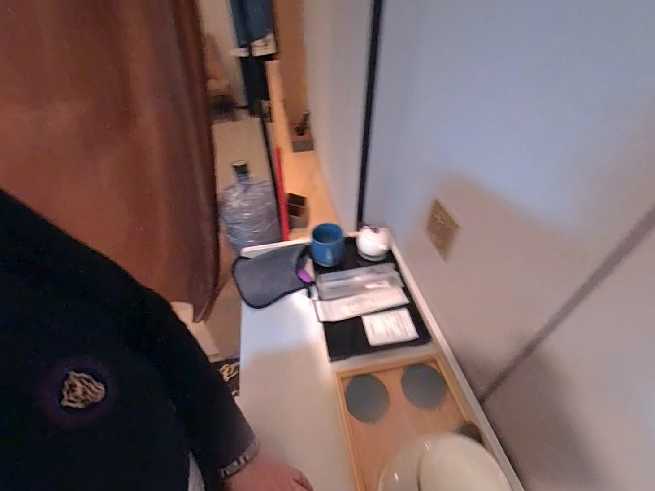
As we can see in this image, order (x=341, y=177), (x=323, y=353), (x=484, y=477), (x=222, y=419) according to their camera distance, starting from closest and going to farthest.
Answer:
(x=484, y=477) → (x=222, y=419) → (x=323, y=353) → (x=341, y=177)

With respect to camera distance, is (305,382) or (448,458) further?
(305,382)

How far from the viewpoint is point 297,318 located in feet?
2.002

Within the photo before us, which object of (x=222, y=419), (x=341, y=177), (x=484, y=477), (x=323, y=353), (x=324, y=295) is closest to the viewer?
(x=484, y=477)

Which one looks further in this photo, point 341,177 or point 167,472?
point 341,177

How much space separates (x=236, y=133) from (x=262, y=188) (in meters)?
0.172

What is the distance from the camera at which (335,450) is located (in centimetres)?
46.1

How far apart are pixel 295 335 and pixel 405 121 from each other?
51.4cm

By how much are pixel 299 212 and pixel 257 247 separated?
0.949 feet

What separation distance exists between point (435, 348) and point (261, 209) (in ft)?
2.000

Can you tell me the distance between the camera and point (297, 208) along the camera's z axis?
96.8cm

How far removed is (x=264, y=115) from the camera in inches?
29.74

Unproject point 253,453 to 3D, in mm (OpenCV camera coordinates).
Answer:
(-94, 264, 374)

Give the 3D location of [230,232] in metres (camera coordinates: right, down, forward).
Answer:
(-0.306, -0.042, 0.926)

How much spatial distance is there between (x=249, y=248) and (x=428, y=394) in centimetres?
48.5

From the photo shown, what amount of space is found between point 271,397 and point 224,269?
0.588 metres

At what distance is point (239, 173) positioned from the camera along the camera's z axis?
2.893ft

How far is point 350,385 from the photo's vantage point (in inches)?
20.51

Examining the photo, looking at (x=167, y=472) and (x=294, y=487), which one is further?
(x=294, y=487)

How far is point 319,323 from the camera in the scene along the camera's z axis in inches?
23.43

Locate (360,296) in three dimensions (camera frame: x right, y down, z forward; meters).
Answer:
(0.071, 0.109, 0.631)

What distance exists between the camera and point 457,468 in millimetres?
297

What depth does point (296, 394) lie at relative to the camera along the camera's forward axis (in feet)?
1.694
